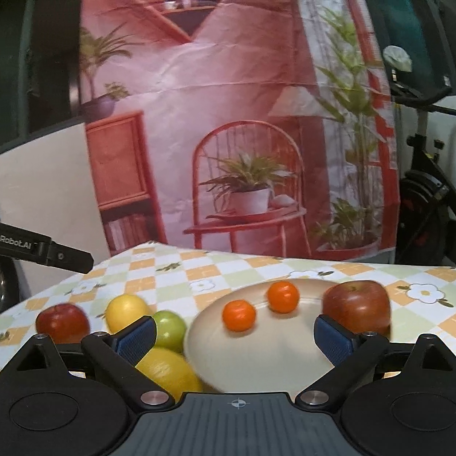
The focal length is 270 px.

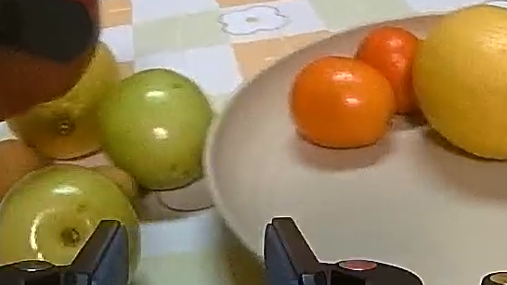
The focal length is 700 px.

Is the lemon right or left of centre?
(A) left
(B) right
B
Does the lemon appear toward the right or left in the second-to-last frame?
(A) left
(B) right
A
